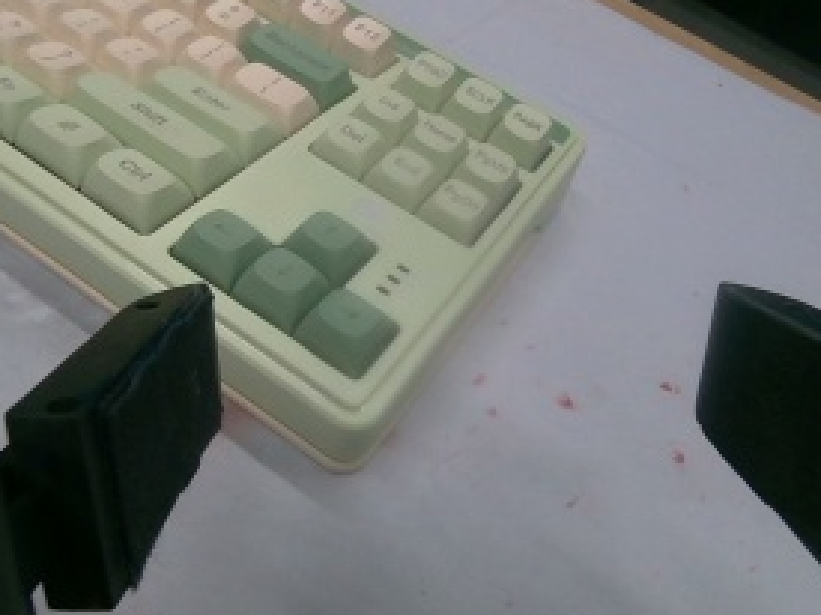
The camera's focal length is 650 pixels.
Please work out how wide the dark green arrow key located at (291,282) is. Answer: roughly 0.016 metres
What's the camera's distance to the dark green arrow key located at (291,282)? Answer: roughly 0.154 metres
